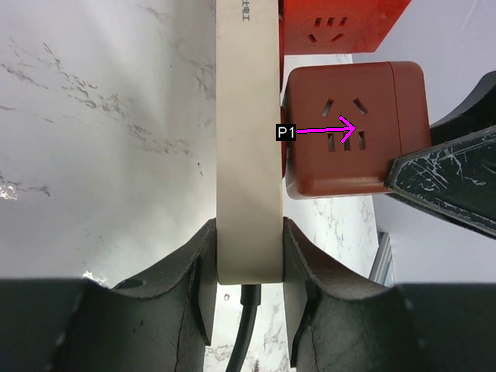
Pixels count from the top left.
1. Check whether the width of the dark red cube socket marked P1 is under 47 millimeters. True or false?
False.
